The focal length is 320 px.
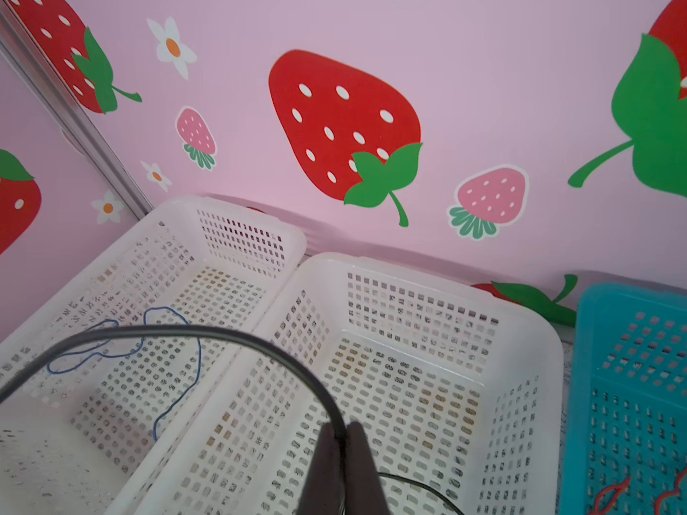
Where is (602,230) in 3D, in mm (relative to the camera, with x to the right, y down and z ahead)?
(248, -24, 309)

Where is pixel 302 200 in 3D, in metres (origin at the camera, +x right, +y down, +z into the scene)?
(-0.059, -0.076, 0.466)

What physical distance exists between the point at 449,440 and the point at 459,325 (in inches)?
4.32

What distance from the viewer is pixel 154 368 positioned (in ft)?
1.404

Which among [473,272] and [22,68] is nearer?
[473,272]

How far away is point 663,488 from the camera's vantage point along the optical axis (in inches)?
11.24

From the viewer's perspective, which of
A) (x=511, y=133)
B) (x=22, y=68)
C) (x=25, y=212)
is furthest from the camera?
(x=25, y=212)

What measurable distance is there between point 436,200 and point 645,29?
19.9 cm

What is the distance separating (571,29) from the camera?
0.736 ft

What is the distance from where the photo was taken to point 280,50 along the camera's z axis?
12.86 inches

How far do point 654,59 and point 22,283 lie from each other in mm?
821

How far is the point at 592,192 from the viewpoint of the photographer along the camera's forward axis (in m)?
0.290

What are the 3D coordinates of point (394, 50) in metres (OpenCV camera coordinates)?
(0.045, -0.169, 0.282)

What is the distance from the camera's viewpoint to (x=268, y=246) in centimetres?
44.8

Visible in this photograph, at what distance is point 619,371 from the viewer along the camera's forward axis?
0.330 meters

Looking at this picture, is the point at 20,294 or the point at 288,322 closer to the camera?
the point at 288,322

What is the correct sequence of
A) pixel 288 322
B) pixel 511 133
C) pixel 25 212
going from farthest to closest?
pixel 25 212 → pixel 288 322 → pixel 511 133

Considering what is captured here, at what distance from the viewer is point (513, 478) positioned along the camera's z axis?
0.246 meters

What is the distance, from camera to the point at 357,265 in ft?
1.179

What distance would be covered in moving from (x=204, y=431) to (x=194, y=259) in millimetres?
319

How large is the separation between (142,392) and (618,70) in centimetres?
56.7

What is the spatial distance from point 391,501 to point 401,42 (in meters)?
0.390

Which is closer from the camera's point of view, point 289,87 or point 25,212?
point 289,87
